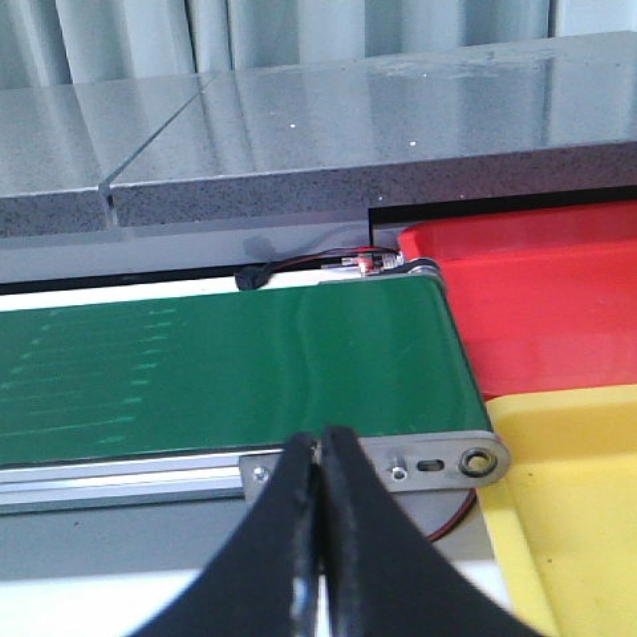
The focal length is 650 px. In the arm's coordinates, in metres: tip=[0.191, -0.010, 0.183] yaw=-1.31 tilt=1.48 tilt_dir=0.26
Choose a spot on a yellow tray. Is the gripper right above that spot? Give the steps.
Yellow tray: pixel (615, 514)
Going straight down, the gripper lands: below the image
Offset right in the image ≈ 0.127 m
Offset up in the image ≈ 0.150 m
Image right, in the arm's axes = (cos(yaw), sin(yaw)) = (cos(-1.31), sin(-1.31)) = (0.258, -0.966)
Image up, in the arm's axes = (-sin(yaw), cos(yaw)) = (0.966, 0.258)
Move = offset right × image right + offset up × image up = 0.127 × (0.258, -0.966) + 0.150 × (0.966, 0.258) = (0.178, -0.084) m
New position = tip + move = (0.191, -0.010) + (0.178, -0.084) = (0.369, -0.094) m
Distance to move = √(0.178² + (-0.084)²) = 0.197 m
Lined up (within 0.02 m)? 0.197 ≥ 0.02, so no
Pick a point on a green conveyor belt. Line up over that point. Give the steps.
Green conveyor belt: pixel (246, 368)
Going straight down, the gripper lands: below the image
Offset right in the image ≈ -0.048 m
Offset up in the image ≈ 0.200 m
Image right, in the arm's axes = (cos(yaw), sin(yaw)) = (cos(-1.31), sin(-1.31)) = (0.258, -0.966)
Image up, in the arm's axes = (-sin(yaw), cos(yaw)) = (0.966, 0.258)
Move = offset right × image right + offset up × image up = -0.048 × (0.258, -0.966) + 0.200 × (0.966, 0.258) = (0.181, 0.098) m
New position = tip + move = (0.191, -0.010) + (0.181, 0.098) = (0.372, 0.088) m
Distance to move = √(0.181² + 0.098²) = 0.206 m
Lined up already (within 0.02 m)? 0.206 ≥ 0.02, so no
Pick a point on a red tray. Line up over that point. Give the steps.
Red tray: pixel (597, 295)
Going straight down, the gripper lands: below the image
Offset right in the image ≈ 0.200 m
Offset up in the image ≈ 0.366 m
Image right, in the arm's axes = (cos(yaw), sin(yaw)) = (cos(-1.31), sin(-1.31)) = (0.258, -0.966)
Image up, in the arm's axes = (-sin(yaw), cos(yaw)) = (0.966, 0.258)
Move = offset right × image right + offset up × image up = 0.200 × (0.258, -0.966) + 0.366 × (0.966, 0.258) = (0.405, -0.099) m
New position = tip + move = (0.191, -0.010) + (0.405, -0.099) = (0.596, -0.109) m
Distance to move = √(0.405² + (-0.099)²) = 0.417 m
Lined up already (within 0.02 m)? 0.417 ≥ 0.02, so no
